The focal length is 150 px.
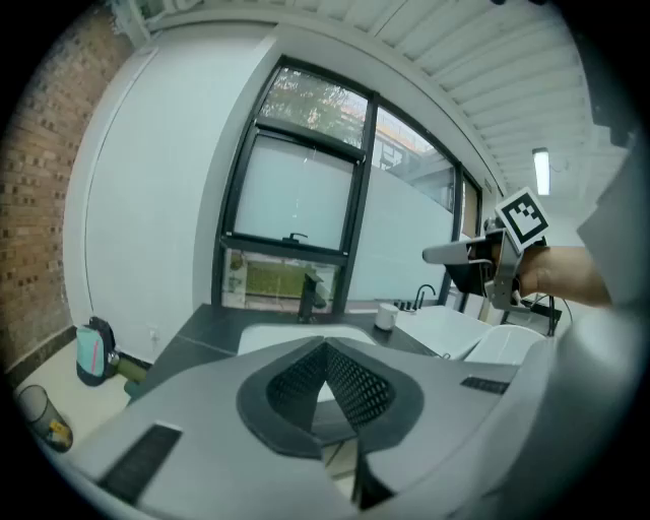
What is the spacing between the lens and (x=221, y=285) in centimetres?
139.3

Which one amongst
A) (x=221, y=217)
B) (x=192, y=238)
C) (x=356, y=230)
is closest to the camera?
(x=192, y=238)

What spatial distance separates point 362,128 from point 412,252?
187.5 centimetres

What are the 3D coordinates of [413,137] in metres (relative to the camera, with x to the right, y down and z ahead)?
(1.446, -2.047, 1.946)

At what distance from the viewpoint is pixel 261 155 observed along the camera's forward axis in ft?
4.27

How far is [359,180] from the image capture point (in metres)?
1.64

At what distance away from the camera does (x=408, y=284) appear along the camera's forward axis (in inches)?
86.10

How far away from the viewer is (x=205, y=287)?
120.7 centimetres

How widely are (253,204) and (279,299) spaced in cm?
102.6

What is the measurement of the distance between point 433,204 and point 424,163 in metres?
0.73

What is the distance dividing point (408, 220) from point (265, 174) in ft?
6.34

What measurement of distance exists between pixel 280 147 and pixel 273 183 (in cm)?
40.4

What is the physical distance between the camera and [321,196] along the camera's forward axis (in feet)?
5.16

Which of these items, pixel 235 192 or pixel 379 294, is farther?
pixel 379 294

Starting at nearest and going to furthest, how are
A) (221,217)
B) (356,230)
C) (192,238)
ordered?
(192,238), (221,217), (356,230)

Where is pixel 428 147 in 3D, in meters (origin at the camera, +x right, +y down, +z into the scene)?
(1.810, -2.019, 2.086)

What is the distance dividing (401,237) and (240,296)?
215.3 cm

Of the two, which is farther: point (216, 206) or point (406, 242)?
point (406, 242)

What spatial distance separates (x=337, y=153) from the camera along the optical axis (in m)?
1.55

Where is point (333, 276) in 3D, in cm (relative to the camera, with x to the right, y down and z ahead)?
(7.8, 19.4, 178.0)

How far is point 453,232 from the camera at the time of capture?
252.4cm

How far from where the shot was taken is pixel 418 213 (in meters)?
2.09

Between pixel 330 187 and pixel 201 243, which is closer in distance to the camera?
pixel 201 243
